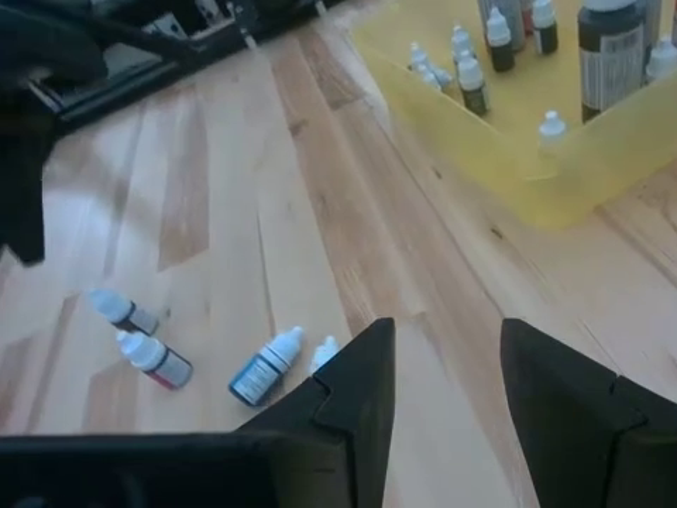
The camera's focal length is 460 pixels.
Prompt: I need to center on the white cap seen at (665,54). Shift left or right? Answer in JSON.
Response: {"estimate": "right"}

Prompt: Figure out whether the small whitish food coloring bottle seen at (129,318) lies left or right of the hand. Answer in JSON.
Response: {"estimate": "left"}

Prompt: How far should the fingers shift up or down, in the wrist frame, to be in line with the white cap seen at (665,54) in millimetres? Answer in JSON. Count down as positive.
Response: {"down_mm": -73}

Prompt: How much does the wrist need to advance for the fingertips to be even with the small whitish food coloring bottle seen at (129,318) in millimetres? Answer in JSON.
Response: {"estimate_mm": 168}

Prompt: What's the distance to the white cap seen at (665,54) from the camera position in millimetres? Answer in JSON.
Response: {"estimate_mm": 264}

